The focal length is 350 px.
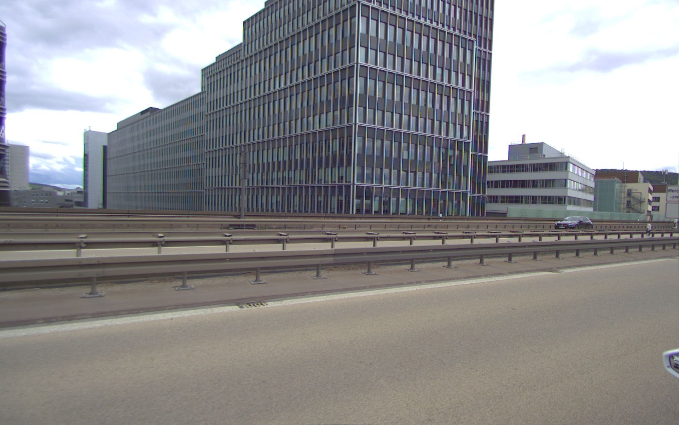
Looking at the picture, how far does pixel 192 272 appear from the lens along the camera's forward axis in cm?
683

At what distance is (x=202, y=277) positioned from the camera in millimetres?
6822

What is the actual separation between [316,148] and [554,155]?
5749 centimetres

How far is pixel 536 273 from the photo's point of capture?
8917 millimetres

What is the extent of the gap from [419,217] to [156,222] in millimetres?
18523

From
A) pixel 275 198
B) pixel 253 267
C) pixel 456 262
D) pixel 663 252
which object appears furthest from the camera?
pixel 275 198

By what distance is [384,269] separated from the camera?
27.5ft

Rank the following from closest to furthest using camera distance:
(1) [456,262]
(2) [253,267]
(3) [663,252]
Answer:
(2) [253,267]
(1) [456,262]
(3) [663,252]

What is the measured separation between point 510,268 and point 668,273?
4257 mm

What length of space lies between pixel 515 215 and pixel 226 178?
195 feet

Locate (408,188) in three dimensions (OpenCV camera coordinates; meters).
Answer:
(10.77, -4.02, 56.04)

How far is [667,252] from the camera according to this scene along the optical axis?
1488 cm

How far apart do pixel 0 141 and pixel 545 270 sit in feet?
188

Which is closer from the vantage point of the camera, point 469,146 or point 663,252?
point 663,252

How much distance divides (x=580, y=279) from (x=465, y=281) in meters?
2.93

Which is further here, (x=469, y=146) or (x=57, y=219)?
(x=469, y=146)

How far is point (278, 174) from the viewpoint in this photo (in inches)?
2470

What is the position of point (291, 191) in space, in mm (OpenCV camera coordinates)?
(-8849, -4039, 60640)

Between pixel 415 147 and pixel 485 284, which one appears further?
pixel 415 147

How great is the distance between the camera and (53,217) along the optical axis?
643 inches

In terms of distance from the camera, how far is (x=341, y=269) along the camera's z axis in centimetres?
816

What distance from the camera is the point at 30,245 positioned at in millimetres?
6369

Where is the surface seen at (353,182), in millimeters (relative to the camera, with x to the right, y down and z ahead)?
(1720, -4512, 50955)
